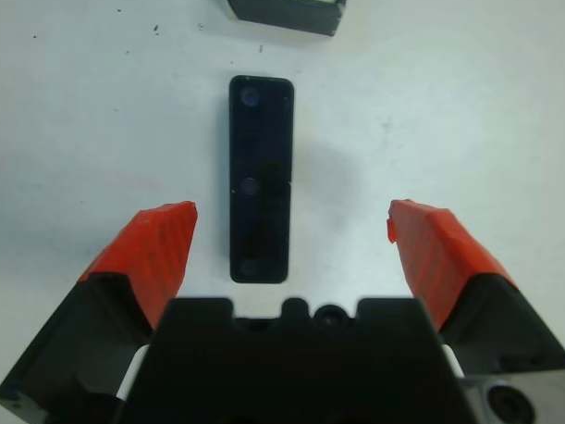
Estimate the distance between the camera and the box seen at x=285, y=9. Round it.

~5 inches

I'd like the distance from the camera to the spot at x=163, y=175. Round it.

~5 inches

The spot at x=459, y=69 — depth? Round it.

~5 inches

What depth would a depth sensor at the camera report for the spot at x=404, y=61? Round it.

~5 inches

